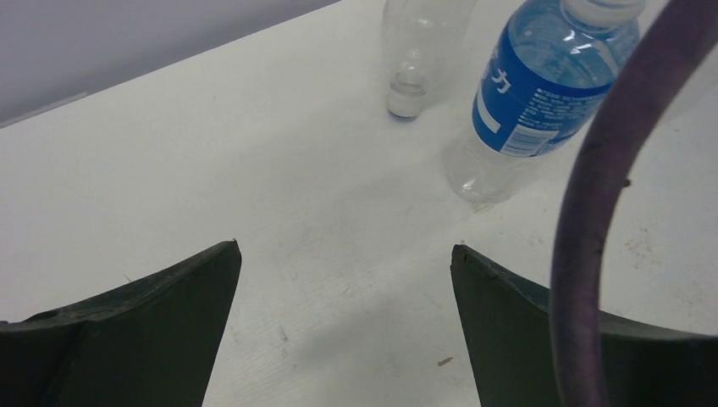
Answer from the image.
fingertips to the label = 11.8 cm
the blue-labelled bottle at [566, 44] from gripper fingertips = 13.0 cm
